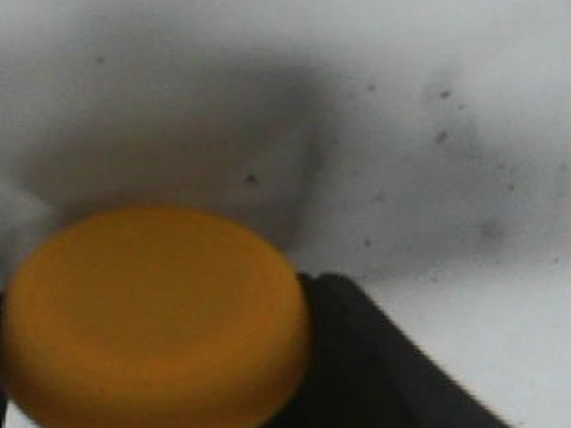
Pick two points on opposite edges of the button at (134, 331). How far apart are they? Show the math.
Physical size ≈ 3.6 cm
Edge pixels: (0, 331), (309, 331)
Size in the image = 309 - 0 = 309 px
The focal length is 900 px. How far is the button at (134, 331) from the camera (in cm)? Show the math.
Distance from the camera = focal length × physical size / size in the image = 900 × 3.6 / 309 = 10.5 cm
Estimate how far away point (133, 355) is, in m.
0.098
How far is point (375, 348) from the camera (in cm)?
9.5
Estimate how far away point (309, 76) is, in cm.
11.9
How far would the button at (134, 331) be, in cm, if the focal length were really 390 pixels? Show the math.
Distance from the camera = focal length × physical size / size in the image = 390 × 3.6 / 309 = 4.5 cm
